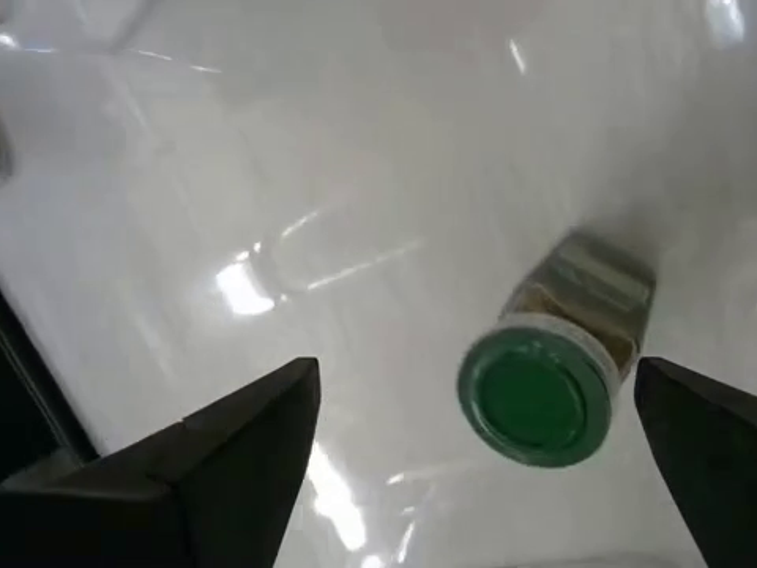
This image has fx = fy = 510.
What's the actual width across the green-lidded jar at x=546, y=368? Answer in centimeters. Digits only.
3.7
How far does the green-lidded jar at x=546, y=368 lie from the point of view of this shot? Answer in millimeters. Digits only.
134
